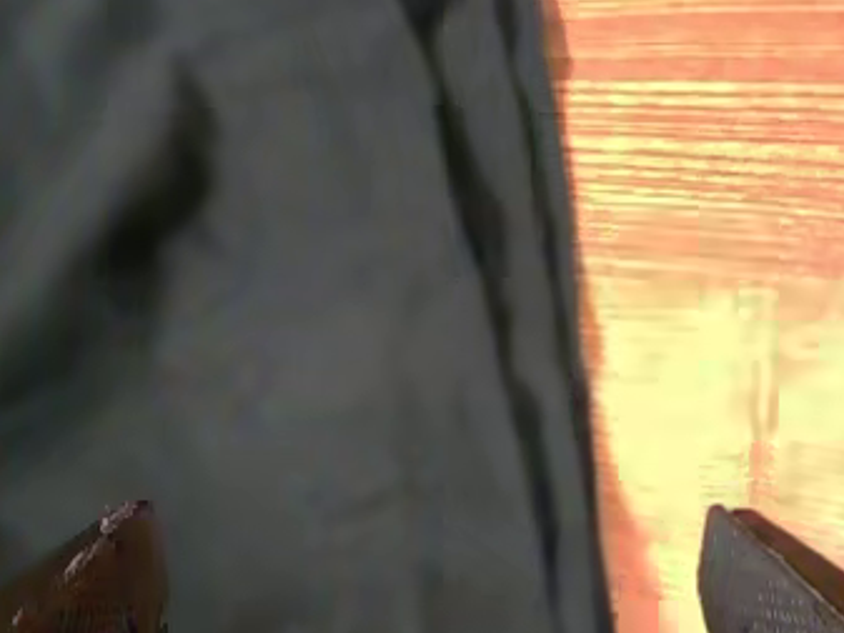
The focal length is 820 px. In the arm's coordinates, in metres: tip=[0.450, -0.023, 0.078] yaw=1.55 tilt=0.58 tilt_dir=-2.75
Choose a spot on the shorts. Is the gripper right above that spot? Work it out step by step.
Shorts: at (522, 303)
Where the gripper would land: (553, 443)
Gap right in the image ≈ -0.007 m
Gap up in the image ≈ 0.032 m
Image right, in the arm's axes = (cos(yaw), sin(yaw)) = (cos(1.55), sin(1.55)) = (0.021, 1.000)
Image up, in the arm's axes = (-sin(yaw), cos(yaw)) = (-1.000, 0.021)
Move = gap right · image right + gap up · image up = -0.007 · (0.021, 1.000) + 0.032 · (-1.000, 0.021) = (-0.032, -0.006) m
Goal = tip + move = (0.450, -0.023) + (-0.032, -0.006) = (0.418, -0.029) m
Length of the move = √((-0.032)² + (-0.006)²) = 0.033 m
Lined up (within 0.02 m)? 0.033 ≥ 0.02, so no
